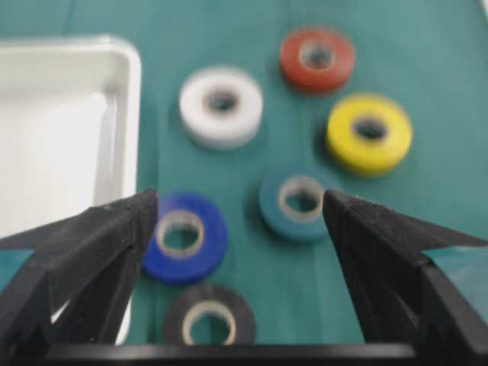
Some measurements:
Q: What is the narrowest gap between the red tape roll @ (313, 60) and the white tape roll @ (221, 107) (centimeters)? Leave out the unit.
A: 3.3
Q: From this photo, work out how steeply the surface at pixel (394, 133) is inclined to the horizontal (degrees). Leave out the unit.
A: 5
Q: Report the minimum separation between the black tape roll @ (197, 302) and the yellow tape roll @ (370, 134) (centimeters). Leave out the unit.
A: 15.3
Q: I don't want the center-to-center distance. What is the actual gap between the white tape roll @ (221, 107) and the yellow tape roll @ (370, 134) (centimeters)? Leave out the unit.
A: 6.0
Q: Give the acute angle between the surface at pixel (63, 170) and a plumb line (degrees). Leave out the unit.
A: 89
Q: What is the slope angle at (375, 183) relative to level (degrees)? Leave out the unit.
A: 0
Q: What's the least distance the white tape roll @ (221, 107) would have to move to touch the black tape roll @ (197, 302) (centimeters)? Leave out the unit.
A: 13.4
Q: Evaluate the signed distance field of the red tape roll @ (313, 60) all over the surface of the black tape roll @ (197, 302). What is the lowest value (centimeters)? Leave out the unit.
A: 21.5
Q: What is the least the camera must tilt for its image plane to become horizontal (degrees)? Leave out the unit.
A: 30
